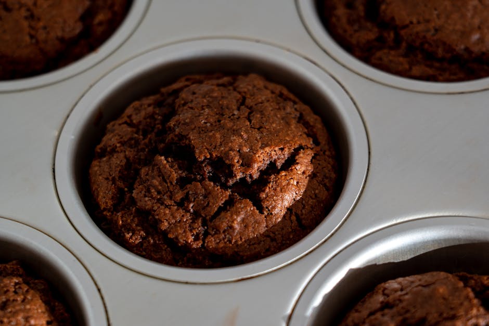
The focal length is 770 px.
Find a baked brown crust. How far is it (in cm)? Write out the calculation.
Pixel: (214, 172)
Edges: (91, 188), (335, 155)
Span in pixels = √((335 - 91)² + (188 - 155)²) = 246 px
Actual span ≈ 5.9 cm
Depth = focal length × actual span / span in pixels = 770 × 5.9 / 246 = 18.5 cm
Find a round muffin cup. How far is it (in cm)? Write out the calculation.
Pixel: (203, 62)
Edges: (57, 156), (361, 122)
Span in pixels = √((361 - 57)² + (156 - 122)²) = 306 px
Actual span ≈ 7.9 cm
Depth = focal length × actual span / span in pixels = 770 × 7.9 / 306 = 19.9 cm
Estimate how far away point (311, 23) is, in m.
0.213
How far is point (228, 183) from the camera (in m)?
0.180
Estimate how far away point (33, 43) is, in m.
0.210
